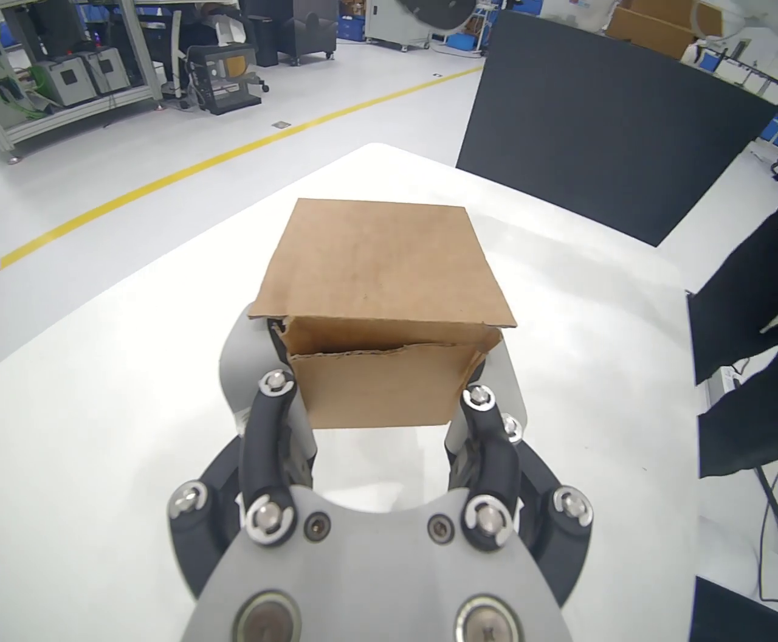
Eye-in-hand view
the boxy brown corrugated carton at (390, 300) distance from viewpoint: 9.6 centimetres
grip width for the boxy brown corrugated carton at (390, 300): 8.5 centimetres
